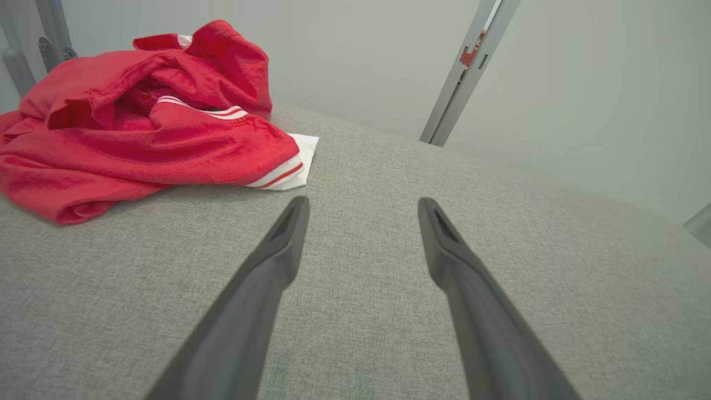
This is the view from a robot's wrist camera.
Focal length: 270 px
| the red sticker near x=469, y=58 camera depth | 647 mm |
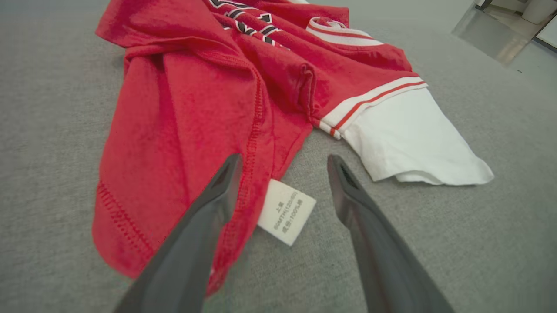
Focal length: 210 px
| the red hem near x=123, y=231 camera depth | 101 mm |
